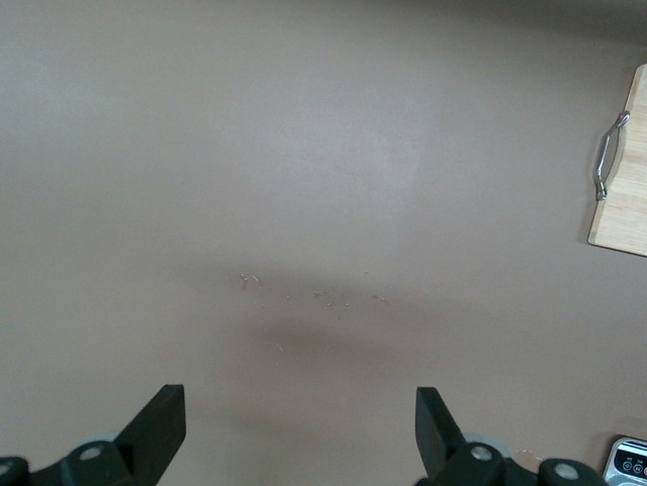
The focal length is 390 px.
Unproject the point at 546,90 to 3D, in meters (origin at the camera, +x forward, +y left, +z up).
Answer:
(0.518, -0.293, 0.209)

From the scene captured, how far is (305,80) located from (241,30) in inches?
4.36

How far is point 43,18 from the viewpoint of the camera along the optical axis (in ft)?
1.77

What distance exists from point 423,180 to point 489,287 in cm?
17.6

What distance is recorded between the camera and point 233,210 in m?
0.56

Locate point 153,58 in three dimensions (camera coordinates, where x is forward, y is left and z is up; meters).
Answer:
(0.538, 0.240, 0.262)

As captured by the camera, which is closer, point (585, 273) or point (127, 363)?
point (585, 273)

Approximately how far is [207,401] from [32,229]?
0.36 m

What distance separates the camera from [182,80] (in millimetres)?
540

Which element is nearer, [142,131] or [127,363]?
[142,131]

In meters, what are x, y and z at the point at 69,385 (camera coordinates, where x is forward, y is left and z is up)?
(0.595, 0.395, -0.211)

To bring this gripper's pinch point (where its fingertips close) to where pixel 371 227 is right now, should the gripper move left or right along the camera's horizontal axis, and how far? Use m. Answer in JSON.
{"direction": "right", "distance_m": 0.073}

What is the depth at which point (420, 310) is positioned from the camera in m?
0.56

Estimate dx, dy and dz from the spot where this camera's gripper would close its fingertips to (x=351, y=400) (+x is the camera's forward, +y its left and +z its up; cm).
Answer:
(41.1, -4.7, -16.2)

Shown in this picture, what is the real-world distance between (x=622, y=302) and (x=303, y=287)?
0.45 meters

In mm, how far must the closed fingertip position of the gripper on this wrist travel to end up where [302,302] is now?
401

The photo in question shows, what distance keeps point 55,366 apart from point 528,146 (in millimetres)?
761

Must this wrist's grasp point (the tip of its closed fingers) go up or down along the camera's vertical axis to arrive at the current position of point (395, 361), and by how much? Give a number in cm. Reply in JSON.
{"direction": "down", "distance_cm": 10.3}

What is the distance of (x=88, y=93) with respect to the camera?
548 millimetres

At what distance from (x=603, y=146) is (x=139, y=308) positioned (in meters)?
0.69

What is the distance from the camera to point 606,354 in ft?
1.81

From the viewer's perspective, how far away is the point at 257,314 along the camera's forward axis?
569 millimetres

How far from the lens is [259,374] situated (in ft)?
1.90

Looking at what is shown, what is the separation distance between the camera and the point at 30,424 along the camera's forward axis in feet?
1.98
